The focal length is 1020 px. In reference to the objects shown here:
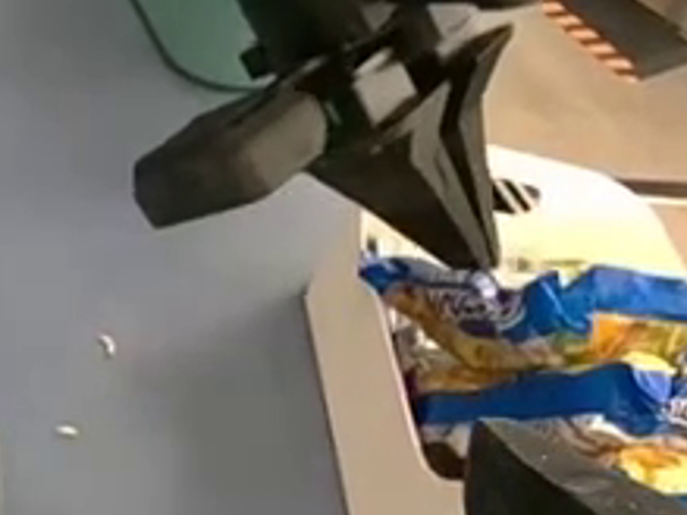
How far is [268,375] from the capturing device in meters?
0.416

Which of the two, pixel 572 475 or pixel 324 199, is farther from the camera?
pixel 324 199

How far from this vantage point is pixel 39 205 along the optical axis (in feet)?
1.379

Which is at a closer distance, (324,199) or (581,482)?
(581,482)

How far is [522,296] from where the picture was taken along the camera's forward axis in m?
0.328

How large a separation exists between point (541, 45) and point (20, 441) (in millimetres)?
2697

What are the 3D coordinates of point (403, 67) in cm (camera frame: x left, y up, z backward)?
(-1.7, 5.9, -33.0)

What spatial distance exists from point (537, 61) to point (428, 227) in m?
2.558

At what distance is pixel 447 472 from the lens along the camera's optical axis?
0.333 meters

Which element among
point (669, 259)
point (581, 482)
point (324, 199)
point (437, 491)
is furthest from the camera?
point (324, 199)

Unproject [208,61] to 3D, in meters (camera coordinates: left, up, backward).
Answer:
(0.069, 0.098, -0.518)

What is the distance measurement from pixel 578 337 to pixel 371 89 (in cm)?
9.4

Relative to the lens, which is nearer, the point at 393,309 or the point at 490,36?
the point at 490,36

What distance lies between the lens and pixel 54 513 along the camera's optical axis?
32.6 cm

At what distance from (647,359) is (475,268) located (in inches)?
2.56

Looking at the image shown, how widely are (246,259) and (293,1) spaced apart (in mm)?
169

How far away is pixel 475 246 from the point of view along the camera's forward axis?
0.350 m

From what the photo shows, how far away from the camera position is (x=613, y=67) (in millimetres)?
2991

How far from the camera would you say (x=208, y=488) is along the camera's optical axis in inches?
14.31

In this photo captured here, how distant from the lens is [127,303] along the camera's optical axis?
40.5 cm

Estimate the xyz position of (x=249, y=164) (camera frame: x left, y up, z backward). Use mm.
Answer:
(25, 24, -266)

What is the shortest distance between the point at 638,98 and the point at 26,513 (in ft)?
9.099

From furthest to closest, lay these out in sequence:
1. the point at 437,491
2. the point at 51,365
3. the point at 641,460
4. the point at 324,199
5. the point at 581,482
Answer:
the point at 324,199 → the point at 51,365 → the point at 437,491 → the point at 641,460 → the point at 581,482
